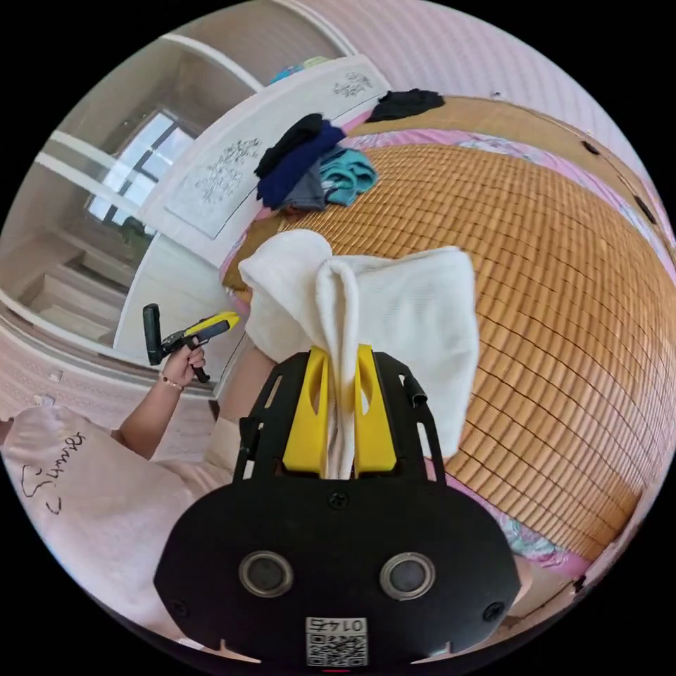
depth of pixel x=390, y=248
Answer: about 15.0 inches
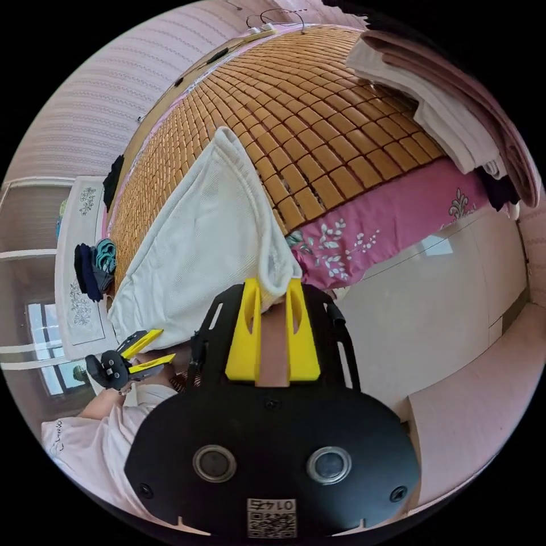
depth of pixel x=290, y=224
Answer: about 7.3 inches
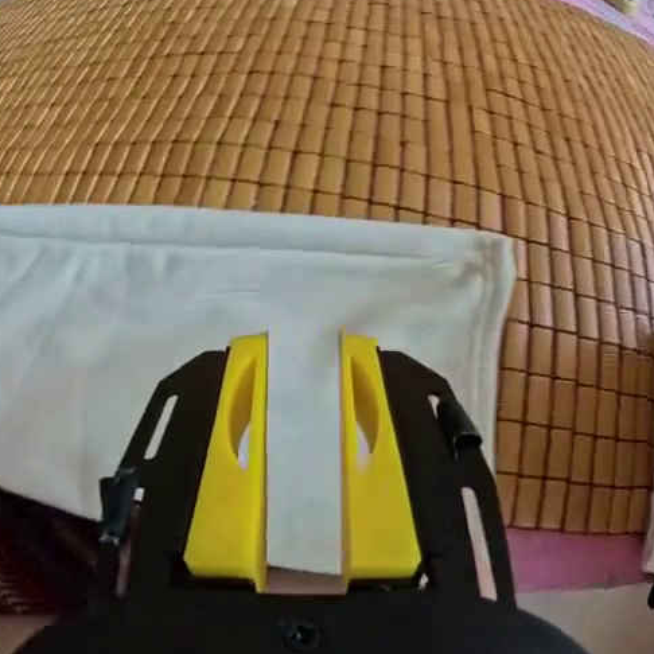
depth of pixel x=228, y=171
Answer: about 13.2 inches
